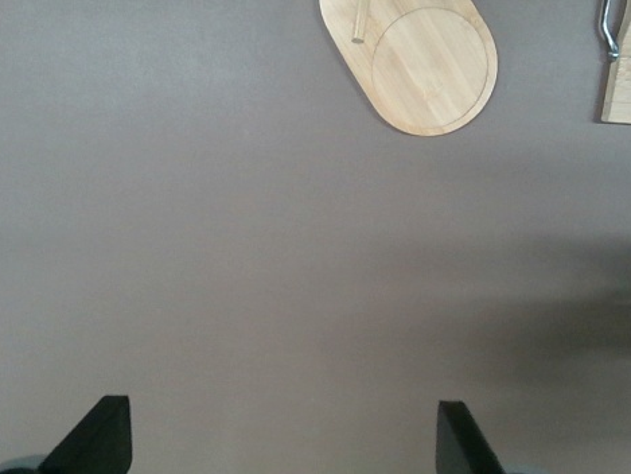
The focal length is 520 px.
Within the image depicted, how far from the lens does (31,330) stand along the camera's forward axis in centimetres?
64.0

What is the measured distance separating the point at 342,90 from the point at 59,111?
1.021 feet

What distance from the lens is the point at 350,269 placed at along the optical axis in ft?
1.979

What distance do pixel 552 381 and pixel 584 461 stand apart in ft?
0.399

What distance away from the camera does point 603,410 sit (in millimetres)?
634

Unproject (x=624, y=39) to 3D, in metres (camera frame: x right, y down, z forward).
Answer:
(0.309, -0.197, 0.513)

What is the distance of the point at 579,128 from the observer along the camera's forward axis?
55.3cm

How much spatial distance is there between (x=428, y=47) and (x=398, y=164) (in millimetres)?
124

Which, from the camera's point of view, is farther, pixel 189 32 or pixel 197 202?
pixel 197 202

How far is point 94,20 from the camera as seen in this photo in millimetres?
546

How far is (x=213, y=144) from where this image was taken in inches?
22.58

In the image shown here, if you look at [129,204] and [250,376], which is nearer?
[129,204]

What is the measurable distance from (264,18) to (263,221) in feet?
0.711

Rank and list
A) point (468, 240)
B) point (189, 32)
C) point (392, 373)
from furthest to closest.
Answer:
point (392, 373), point (468, 240), point (189, 32)

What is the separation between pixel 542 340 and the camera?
615mm

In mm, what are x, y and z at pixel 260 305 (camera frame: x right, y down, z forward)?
(-65, 80, 619)

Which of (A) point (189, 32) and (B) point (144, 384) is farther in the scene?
(B) point (144, 384)

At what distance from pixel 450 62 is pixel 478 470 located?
0.489m

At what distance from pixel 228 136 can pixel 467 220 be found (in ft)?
0.922

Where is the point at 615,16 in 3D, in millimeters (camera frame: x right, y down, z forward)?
(304, -223, 520)

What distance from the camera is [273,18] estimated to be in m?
0.538

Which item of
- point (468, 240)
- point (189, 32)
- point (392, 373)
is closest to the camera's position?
point (189, 32)

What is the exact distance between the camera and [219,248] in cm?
60.3
